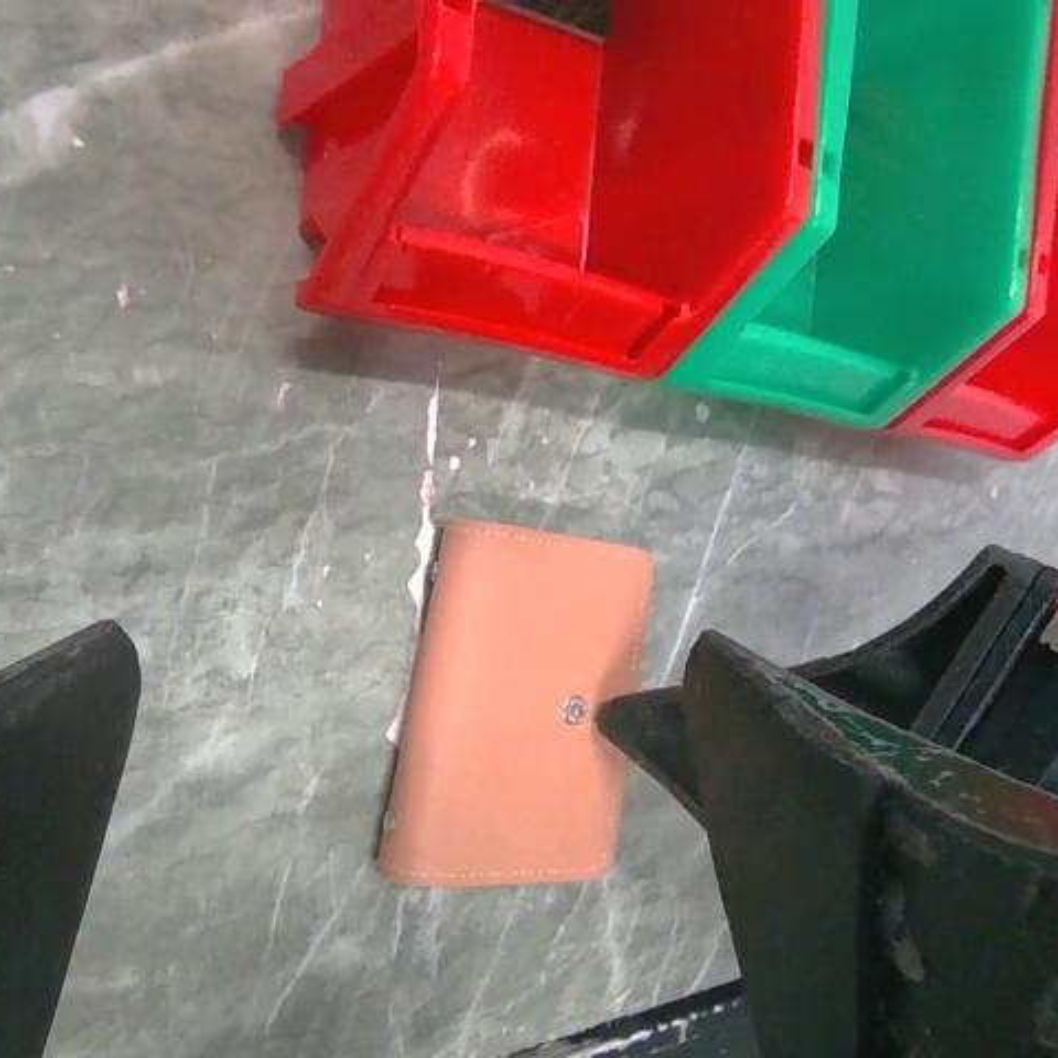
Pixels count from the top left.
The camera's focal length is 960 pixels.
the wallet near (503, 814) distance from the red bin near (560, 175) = 199 mm
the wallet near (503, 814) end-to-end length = 105 mm
